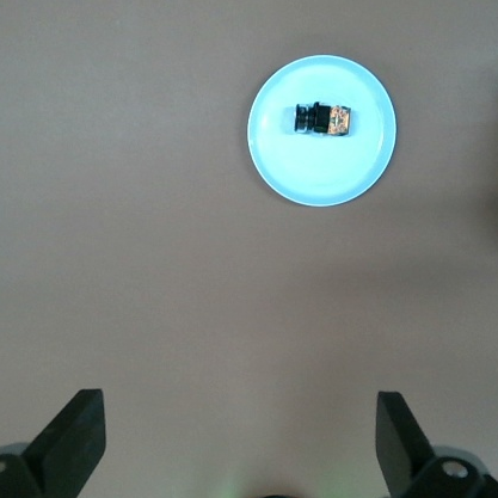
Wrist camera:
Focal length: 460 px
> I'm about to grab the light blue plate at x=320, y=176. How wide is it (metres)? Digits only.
0.187
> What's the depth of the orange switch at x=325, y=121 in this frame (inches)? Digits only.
22.3
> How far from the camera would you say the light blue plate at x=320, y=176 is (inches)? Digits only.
23.8
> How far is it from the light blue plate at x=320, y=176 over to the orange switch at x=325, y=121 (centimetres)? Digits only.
7.3
